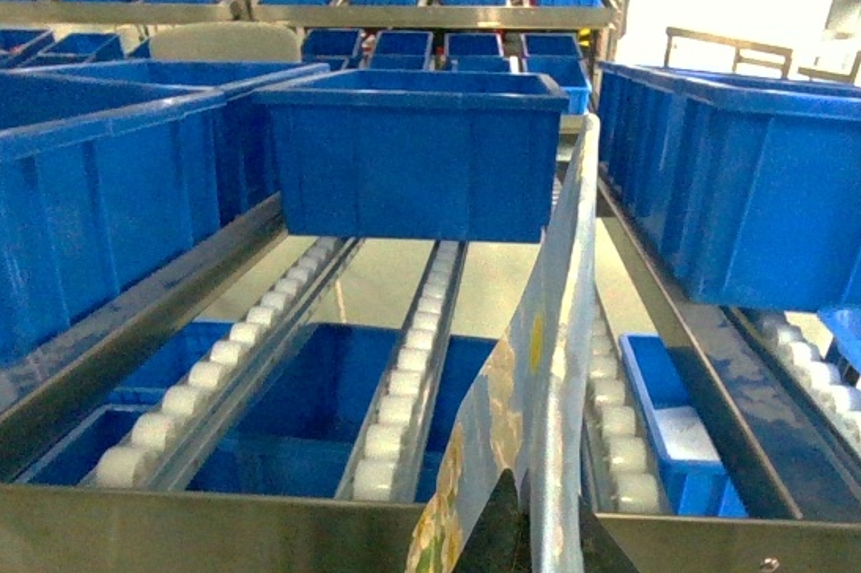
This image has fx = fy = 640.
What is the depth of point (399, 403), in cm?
44.1
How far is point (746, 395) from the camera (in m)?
0.413
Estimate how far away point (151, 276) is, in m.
0.571
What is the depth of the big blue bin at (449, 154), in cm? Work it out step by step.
True span ≈ 31.2 cm
Edge pixels: (277, 150), (554, 158)
Apparent span = √((554 - 277)² + (158 - 150)²) = 277 px
Distance = focal length × true span / apparent span = 640 × 31.2 / 277 = 72.1 cm
